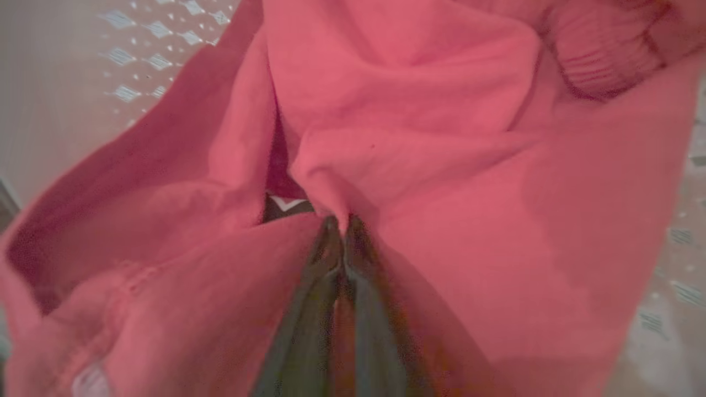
Operator: Looking at this photo, what's the depth of the point at (62,85)? Tell me briefly.
Robot: 27.6 cm or so.
Operator: need distance the point at (64,66) to the point at (62,101)
Tell me briefly.
Robot: Approximately 3.9 cm.
Operator: Would you say the point at (115,115) lies more than 10 cm from where the camera is? (Y/N)
Robot: Y
Operator: Can you tell if the point at (111,72) is closer to the camera than the point at (76,144)? (Y/N)
Robot: Y
Operator: How far does the camera sit from the point at (64,66)? Tell me briefly.
Robot: Roughly 26.7 cm from the viewpoint.
Operator: Please tell me the depth of the point at (63,32) as seen from the camera. Tell me briefly.
Robot: I'd estimate 25.5 cm.
Operator: How far into the scene is the point at (62,101), counting from the camera? Tell me briefly.
Robot: Roughly 28.3 cm.
